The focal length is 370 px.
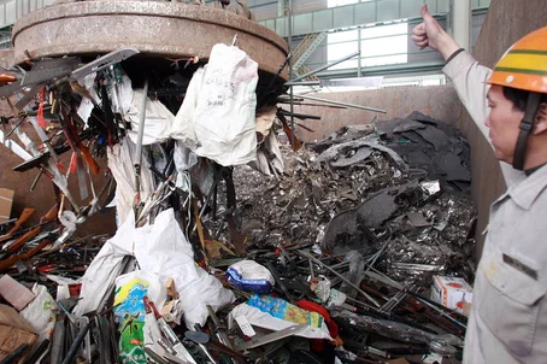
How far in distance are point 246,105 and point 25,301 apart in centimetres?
208

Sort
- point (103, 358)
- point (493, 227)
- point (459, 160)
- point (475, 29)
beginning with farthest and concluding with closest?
point (475, 29) → point (459, 160) → point (103, 358) → point (493, 227)

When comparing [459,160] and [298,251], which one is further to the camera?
[459,160]

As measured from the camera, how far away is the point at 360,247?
471cm

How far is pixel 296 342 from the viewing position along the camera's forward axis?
97.3 inches

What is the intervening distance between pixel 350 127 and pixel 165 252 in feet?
21.4

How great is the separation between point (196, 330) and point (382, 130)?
5914 mm

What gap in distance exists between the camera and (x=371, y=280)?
402cm

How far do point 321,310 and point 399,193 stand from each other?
2800 mm

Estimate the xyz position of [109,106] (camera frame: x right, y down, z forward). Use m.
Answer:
(-1.14, -0.52, 2.47)

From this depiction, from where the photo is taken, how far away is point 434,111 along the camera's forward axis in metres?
8.18

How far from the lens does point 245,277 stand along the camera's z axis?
2965 mm

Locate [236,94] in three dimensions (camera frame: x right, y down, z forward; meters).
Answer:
(-0.23, -0.53, 2.22)

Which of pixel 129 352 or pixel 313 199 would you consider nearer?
pixel 129 352

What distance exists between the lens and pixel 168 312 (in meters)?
2.28

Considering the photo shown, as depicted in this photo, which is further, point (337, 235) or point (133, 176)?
point (337, 235)

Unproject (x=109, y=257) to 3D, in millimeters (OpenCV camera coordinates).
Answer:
(-1164, 531, 2542)

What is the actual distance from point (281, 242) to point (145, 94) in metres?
3.33

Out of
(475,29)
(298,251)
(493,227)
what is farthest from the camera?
(475,29)

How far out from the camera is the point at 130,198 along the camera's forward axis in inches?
110

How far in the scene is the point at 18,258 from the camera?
363 centimetres

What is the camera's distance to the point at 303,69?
50.0 feet

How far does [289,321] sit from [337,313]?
773mm
